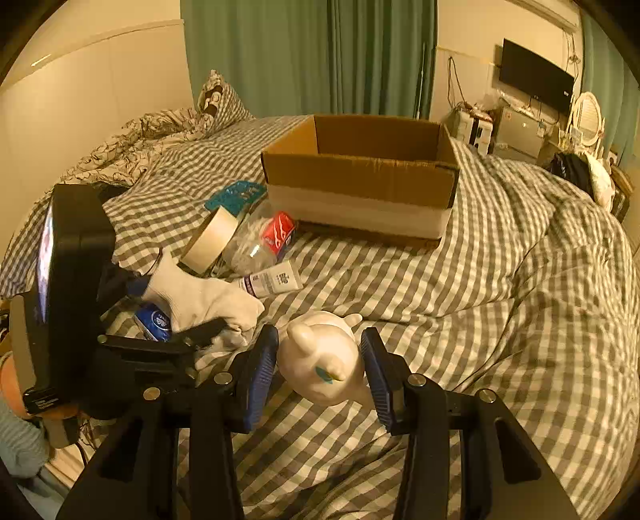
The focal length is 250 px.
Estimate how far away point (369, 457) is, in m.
0.154
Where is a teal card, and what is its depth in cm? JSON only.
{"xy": [236, 196], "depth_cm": 39.2}
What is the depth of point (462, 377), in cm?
18.2
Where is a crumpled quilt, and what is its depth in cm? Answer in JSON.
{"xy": [132, 144], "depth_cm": 53.3}
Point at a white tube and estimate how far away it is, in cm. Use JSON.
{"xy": [276, 282], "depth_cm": 25.7}
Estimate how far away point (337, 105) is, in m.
1.960
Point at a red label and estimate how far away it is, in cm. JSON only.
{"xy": [276, 236], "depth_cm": 27.9}
